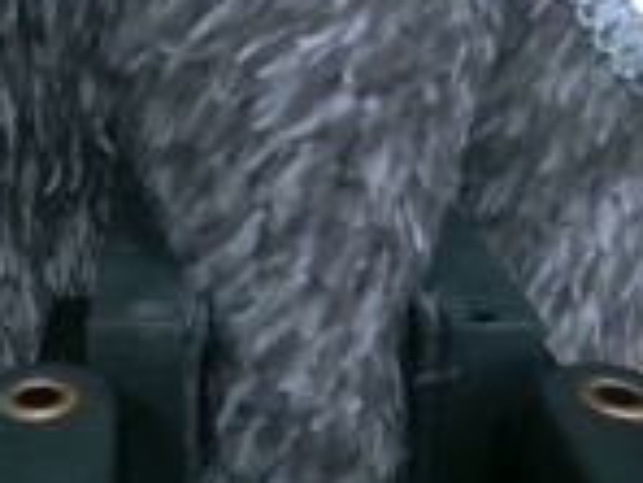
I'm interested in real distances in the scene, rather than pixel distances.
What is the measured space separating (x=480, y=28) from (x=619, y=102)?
0.03 metres

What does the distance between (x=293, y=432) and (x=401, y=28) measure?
3.2 cm

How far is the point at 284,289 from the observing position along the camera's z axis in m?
0.07

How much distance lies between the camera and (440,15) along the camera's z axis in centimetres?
7.3

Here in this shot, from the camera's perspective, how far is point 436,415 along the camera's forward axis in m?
0.07

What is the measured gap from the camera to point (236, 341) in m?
0.07

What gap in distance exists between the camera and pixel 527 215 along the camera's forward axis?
0.324 feet

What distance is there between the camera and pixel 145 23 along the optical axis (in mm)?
68

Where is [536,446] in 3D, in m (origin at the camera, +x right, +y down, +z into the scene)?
(0.014, 0.014, 0.068)

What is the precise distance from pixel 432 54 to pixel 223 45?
0.02m

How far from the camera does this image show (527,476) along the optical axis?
0.07m

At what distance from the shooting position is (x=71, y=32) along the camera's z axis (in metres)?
0.07

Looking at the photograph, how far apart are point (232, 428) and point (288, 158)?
0.071ft

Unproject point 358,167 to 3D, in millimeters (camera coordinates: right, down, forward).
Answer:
(2, -6, 71)

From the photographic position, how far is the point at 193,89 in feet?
0.23

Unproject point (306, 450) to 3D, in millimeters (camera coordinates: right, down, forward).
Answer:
(-1, 16, 74)

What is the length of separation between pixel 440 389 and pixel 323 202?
1.6 centimetres

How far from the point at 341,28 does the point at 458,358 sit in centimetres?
2.6
